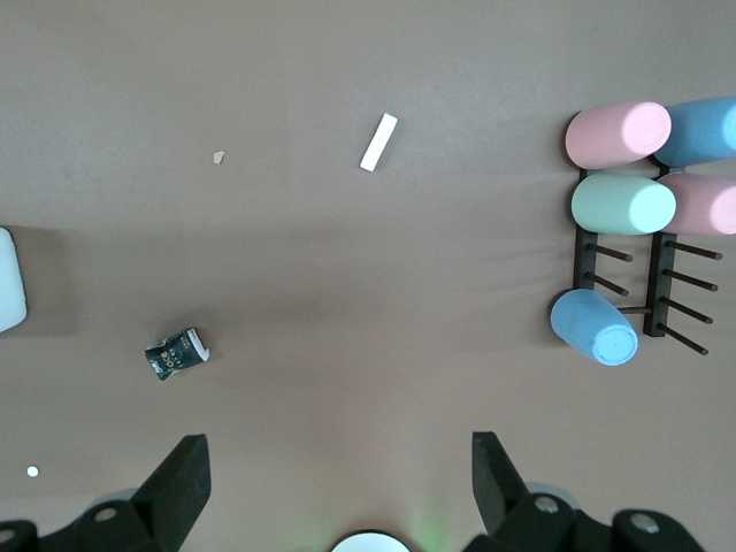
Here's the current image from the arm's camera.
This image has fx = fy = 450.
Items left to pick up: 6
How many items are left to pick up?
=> 6 items
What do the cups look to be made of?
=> The cups seem to be made of plastic.
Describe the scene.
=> A plain grey-beige surface is seen from above, with a dark rack holding pastel cups on the right. A small dark packet and a few white scraps are scattered about, and part of a pale blue object shows at the left edge. Black gripper parts reach in from the bottom.
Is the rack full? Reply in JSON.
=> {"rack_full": false}
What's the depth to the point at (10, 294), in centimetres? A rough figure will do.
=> 60
